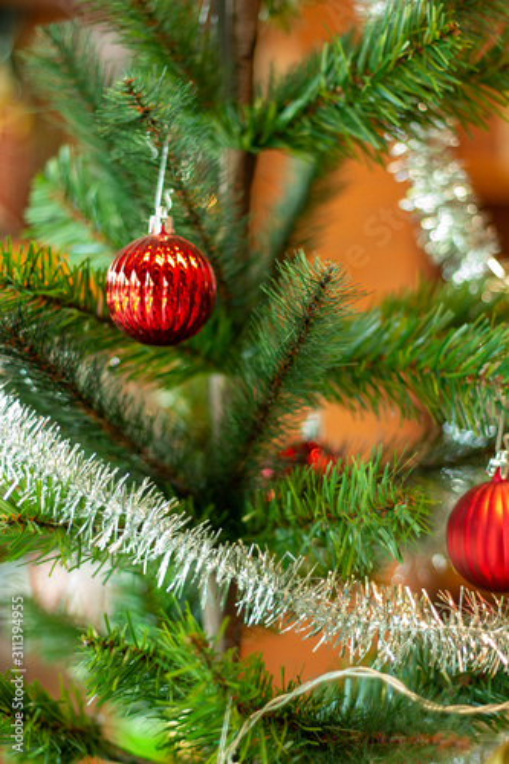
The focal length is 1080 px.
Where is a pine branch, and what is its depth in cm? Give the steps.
Position in the image: (285, 361)
Opposite edges: (230, 483), (327, 266)
Apparent span = sqrt((327 - 230)^2 + (483 - 266)^2) = 238 px
Physical span: about 12.7 cm
Depth = focal length * physical span / apparent span = 1080 * 12.7 / 238 = 57.6 cm
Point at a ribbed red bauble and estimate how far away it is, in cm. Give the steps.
Position in the image: (161, 289)
Opposite edges: (162, 228), (162, 344)
Apparent span = 344 - 228 = 116 px
Physical span: about 6.3 cm
Depth = focal length * physical span / apparent span = 1080 * 6.3 / 116 = 58.7 cm
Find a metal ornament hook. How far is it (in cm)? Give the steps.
Position in the image: (162, 210)
Opposite edges: (159, 233), (168, 133)
Apparent span = sqrt((168 - 159)^2 + (233 - 133)^2) = 100 px
Physical span: about 5.6 cm
Depth = focal length * physical span / apparent span = 1080 * 5.6 / 100 = 60.5 cm
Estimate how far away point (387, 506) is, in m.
0.533
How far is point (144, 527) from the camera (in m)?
0.538
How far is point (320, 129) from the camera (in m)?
0.643
